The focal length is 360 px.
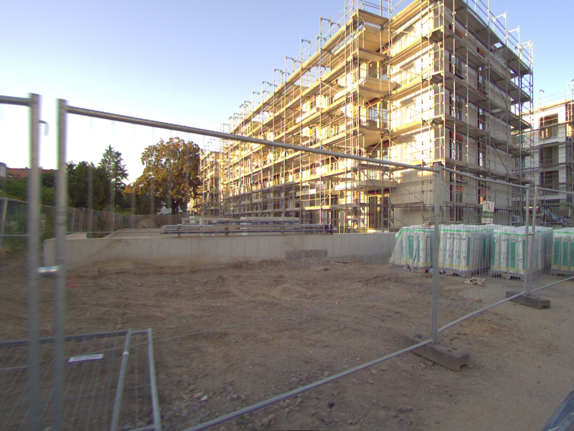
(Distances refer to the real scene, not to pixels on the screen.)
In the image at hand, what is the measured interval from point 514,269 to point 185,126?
8761mm

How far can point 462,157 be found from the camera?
1997 cm

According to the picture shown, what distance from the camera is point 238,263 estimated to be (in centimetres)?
1003

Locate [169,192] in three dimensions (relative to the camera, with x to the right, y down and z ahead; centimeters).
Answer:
(-2093, -392, 6445)

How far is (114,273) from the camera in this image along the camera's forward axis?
8746 millimetres

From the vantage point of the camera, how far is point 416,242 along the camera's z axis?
363 inches

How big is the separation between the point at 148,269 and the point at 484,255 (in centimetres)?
865

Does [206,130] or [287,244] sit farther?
[287,244]

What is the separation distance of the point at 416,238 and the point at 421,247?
10.7 inches

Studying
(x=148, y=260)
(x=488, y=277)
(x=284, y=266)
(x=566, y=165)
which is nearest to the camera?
(x=488, y=277)

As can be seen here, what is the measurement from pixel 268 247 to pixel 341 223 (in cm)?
1671

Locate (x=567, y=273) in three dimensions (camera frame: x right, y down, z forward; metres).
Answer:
(7.12, 1.42, 8.80)

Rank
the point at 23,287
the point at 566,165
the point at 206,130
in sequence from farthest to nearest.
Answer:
the point at 566,165 > the point at 23,287 > the point at 206,130

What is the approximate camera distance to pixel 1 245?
515 inches

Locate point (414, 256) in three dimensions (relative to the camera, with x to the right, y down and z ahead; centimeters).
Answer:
(336, 104, 930)

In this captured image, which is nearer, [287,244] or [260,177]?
[287,244]

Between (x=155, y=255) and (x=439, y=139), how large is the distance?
1518cm

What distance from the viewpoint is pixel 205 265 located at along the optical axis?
31.8ft

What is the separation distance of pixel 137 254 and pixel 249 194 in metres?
30.7

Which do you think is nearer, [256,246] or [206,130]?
[206,130]

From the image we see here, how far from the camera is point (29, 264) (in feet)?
35.3

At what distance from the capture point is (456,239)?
8684mm

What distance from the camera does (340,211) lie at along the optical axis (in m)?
23.5
